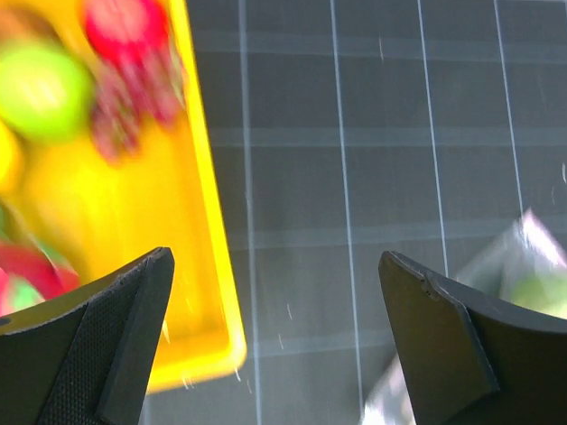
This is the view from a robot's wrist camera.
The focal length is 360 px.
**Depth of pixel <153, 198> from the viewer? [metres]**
Pixel <153, 198> sits about 0.349 metres away.

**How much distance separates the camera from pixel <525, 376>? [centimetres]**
About 6.2 centimetres.

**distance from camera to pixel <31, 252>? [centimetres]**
Somewhere near 28.3 centimetres.

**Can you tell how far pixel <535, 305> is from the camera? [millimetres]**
I'd estimate 398 millimetres.

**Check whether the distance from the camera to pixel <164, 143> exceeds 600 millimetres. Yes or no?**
No.

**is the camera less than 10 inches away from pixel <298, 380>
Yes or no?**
No.

